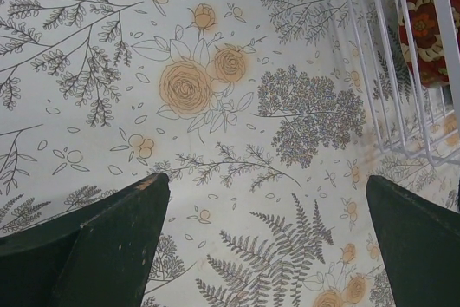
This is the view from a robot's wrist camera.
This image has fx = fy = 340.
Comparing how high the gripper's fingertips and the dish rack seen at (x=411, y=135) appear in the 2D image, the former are lower.
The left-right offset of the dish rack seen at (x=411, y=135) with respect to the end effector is 16.3 centimeters to the right.
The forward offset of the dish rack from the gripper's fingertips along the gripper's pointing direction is 17.4 centimeters.
